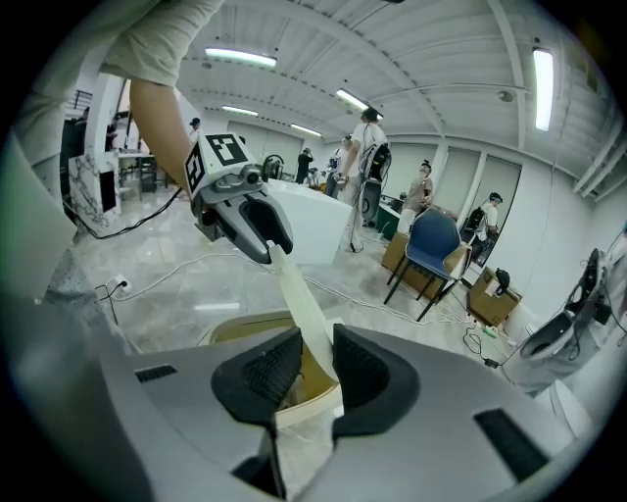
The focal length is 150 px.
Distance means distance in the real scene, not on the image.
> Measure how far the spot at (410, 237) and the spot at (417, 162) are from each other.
3.25 m
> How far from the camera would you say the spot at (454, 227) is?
1.03 m
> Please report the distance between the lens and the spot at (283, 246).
0.23 m
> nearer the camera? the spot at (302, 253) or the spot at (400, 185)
the spot at (302, 253)
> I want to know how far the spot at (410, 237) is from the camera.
1.24 m
